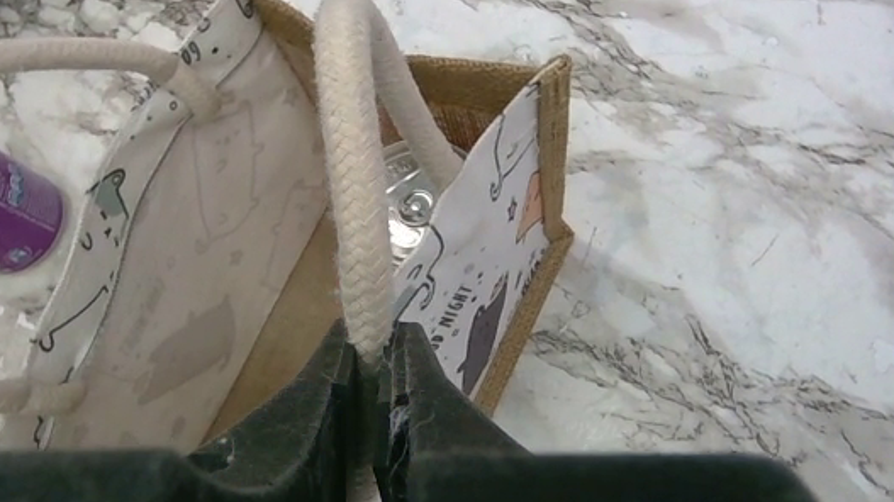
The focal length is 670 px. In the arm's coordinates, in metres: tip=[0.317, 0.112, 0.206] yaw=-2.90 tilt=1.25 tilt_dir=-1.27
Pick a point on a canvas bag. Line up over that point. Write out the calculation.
Canvas bag: pixel (156, 387)
Going straight down, the gripper lands at: (376, 332)
Error right in the image ≈ -0.124 m
Error up in the image ≈ 0.012 m, ignoring height (the point only appears below the landing spot because of the viewpoint)
Image right, in the arm's axes = (cos(yaw), sin(yaw)) = (cos(-2.90), sin(-2.90)) = (-0.971, -0.239)
Image up, in the arm's axes = (-sin(yaw), cos(yaw)) = (0.239, -0.971)
Move = error right × image right + error up × image up = -0.124 × (-0.971, -0.239) + 0.012 × (0.239, -0.971) = (0.123, 0.018) m
Goal = tip + move = (0.317, 0.112) + (0.123, 0.018) = (0.440, 0.130) m
Length of the move = √(0.123² + 0.018²) = 0.124 m
Lined up before moving (within 0.02 m)? 0.124 ≥ 0.02, so no
